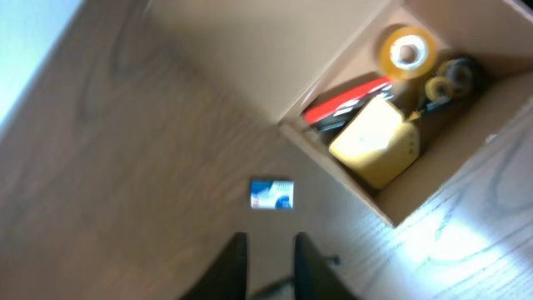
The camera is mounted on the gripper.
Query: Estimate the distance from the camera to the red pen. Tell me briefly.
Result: The red pen sits about 0.305 meters away.
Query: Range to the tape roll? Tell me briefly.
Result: I'd say 0.300 meters.
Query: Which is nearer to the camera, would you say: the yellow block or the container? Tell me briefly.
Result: The container is in front.
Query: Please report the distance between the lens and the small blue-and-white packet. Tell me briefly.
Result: 0.334 meters.
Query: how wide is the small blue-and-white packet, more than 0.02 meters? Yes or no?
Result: yes
